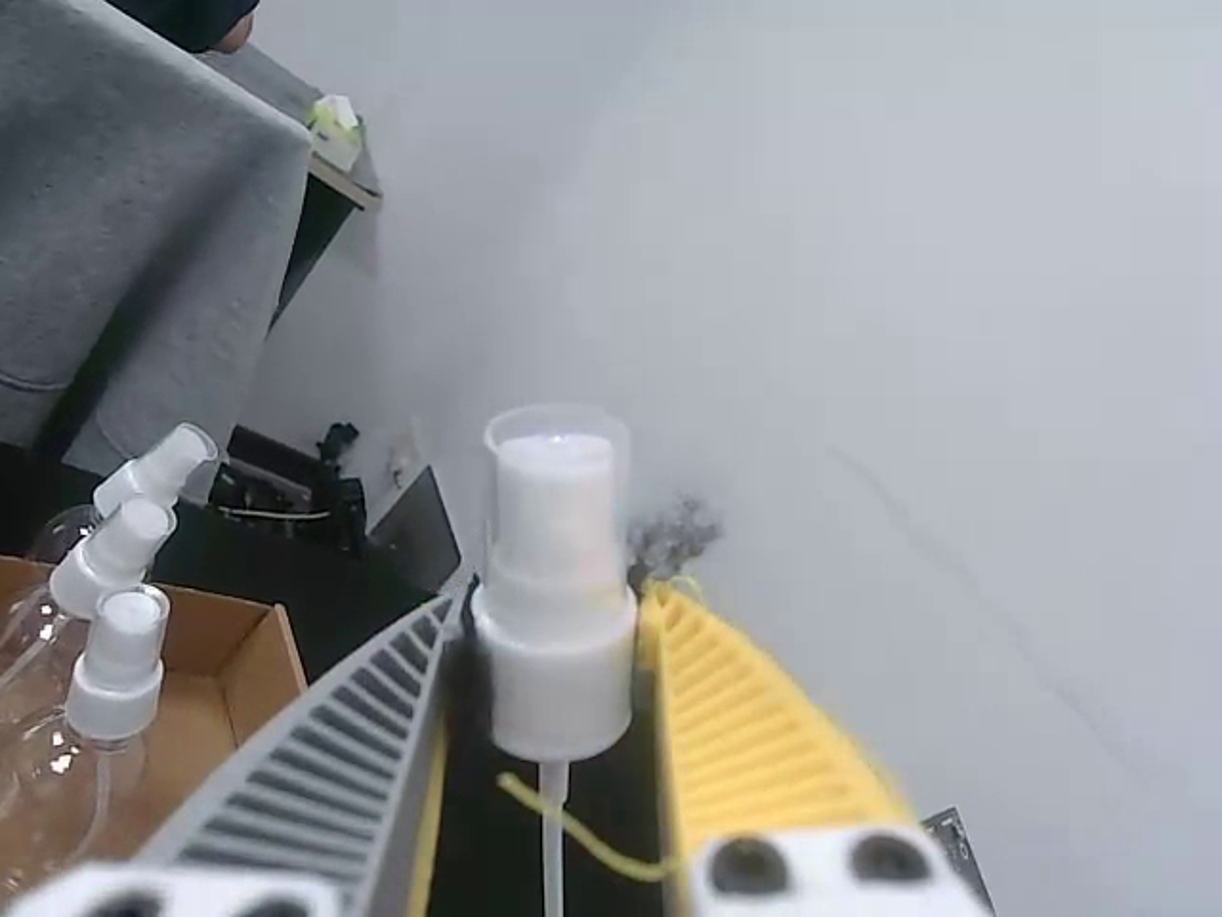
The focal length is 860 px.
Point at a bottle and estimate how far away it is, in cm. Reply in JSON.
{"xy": [155, 476], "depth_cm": 31.4}
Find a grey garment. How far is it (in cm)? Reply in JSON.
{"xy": [155, 182], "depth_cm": 58.0}
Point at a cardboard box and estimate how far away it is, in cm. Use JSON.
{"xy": [231, 650], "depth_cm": 43.4}
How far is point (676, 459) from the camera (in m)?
1.103
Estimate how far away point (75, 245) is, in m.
0.583
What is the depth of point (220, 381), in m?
0.648
